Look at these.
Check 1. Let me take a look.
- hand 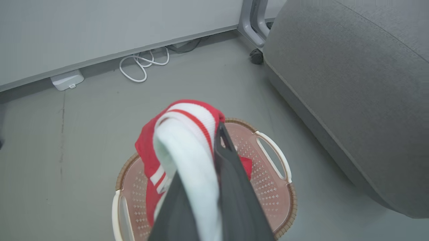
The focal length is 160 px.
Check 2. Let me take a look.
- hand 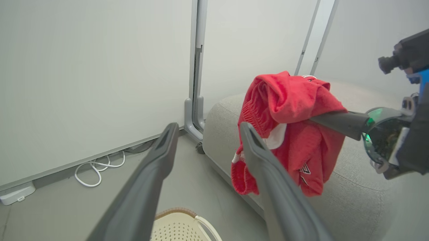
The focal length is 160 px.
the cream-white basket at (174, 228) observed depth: 44 centimetres
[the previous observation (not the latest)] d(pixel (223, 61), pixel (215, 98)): 20 centimetres
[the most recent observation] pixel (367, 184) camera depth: 31 centimetres
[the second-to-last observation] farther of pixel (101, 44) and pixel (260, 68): pixel (260, 68)
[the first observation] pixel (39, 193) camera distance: 39 centimetres
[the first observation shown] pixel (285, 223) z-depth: 26 centimetres
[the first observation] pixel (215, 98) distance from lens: 59 centimetres
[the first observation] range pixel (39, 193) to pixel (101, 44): 46 centimetres
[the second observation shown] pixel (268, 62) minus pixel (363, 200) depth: 89 centimetres
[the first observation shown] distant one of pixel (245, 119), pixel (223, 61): pixel (223, 61)
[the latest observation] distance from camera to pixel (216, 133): 59 centimetres
